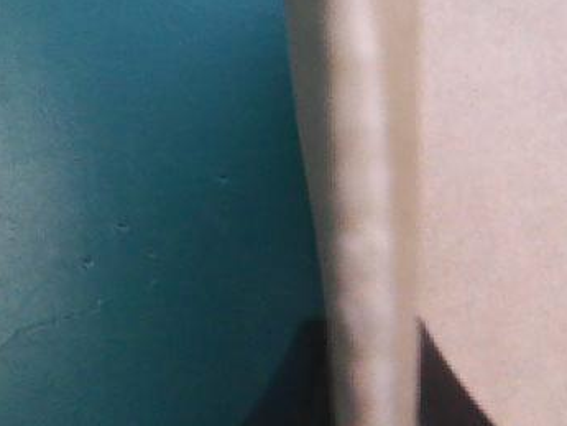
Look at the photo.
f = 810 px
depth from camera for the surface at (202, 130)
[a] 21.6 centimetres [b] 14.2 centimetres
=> a
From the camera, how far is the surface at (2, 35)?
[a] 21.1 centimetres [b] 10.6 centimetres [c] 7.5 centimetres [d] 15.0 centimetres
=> a
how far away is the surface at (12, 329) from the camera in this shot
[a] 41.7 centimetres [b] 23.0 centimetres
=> b
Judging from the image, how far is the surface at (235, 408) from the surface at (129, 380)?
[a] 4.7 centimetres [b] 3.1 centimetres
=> b
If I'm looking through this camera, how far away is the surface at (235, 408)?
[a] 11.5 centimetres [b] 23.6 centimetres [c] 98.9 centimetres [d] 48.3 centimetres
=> b
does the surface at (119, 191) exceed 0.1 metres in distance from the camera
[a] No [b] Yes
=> b
